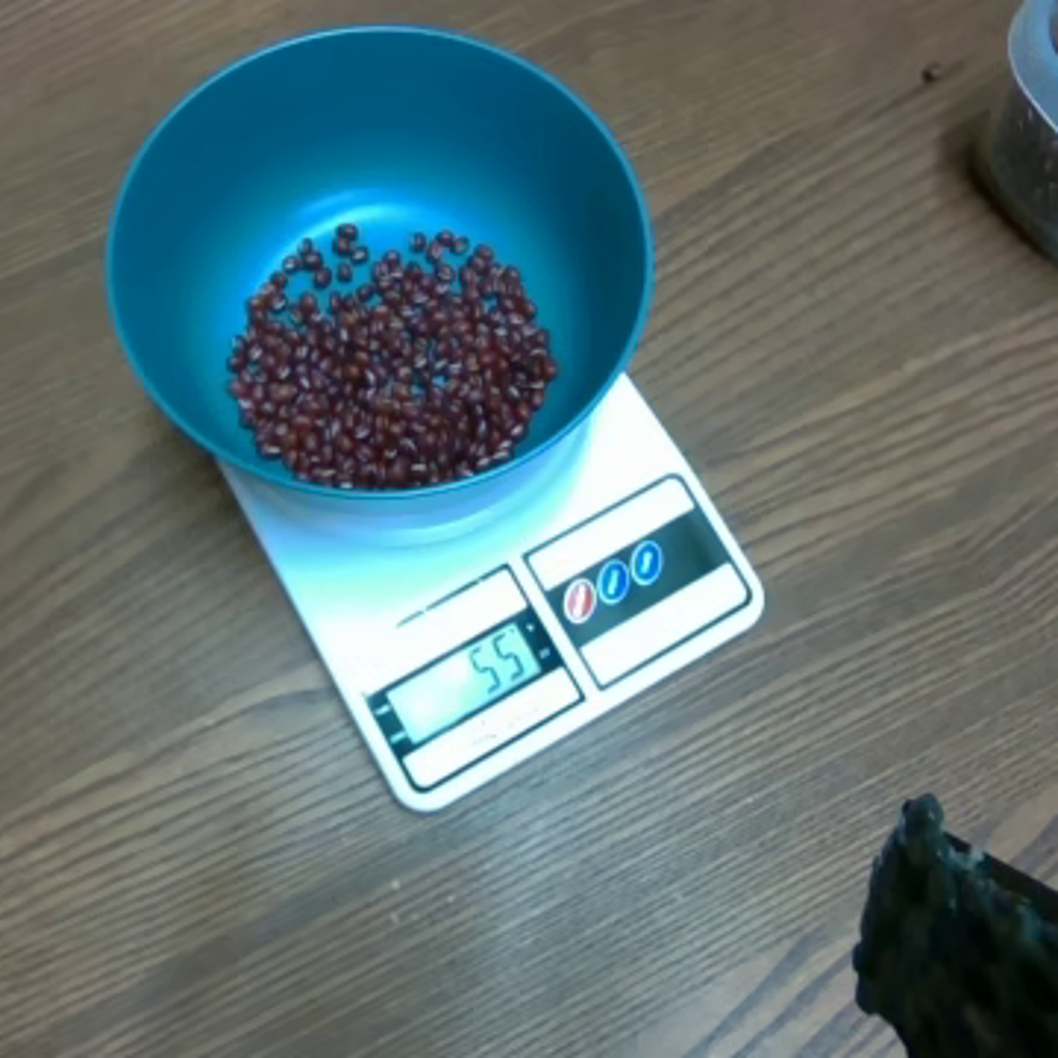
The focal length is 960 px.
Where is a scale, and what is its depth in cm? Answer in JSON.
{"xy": [506, 601], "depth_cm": 34.2}
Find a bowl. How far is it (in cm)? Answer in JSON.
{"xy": [398, 130], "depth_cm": 34.8}
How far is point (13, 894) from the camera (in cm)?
32.8
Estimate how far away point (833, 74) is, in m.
0.444
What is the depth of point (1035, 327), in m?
0.402
